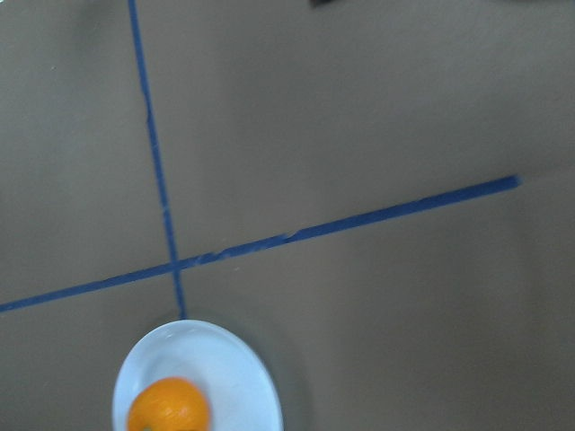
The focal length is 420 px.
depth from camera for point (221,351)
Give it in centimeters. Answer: 40.3 centimeters or so.
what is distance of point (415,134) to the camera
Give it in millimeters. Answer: Depth: 352 millimeters.
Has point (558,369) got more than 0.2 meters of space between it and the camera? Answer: Yep
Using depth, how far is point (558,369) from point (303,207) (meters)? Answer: The distance is about 0.235 meters.
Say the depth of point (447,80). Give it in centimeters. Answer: Roughly 34.4 centimeters.
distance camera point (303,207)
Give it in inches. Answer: 15.1 inches.
